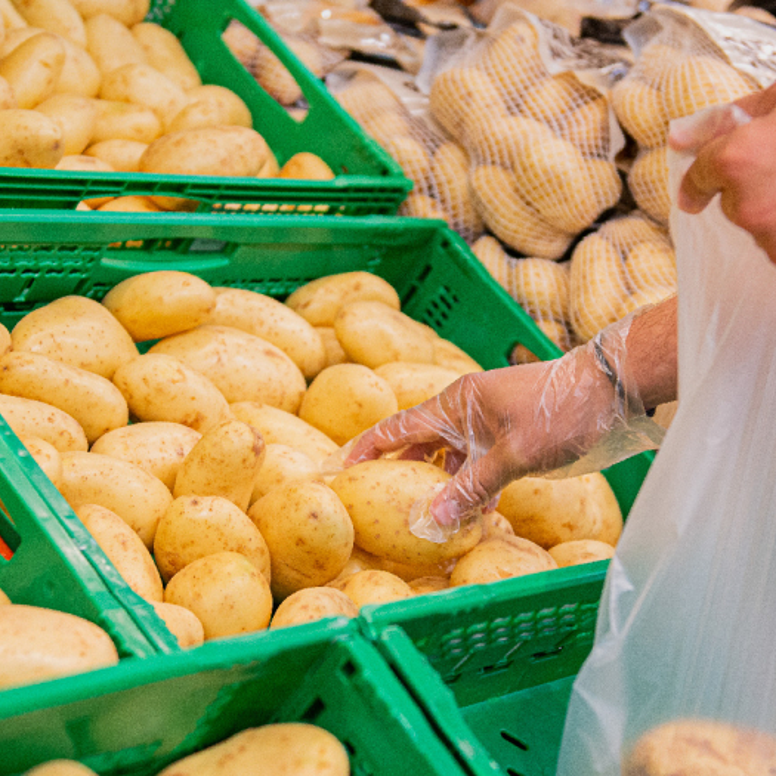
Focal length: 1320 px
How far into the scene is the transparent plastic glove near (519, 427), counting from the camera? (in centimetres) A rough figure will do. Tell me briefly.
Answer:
In this image, the depth of the transparent plastic glove near (519, 427) is roughly 80cm.
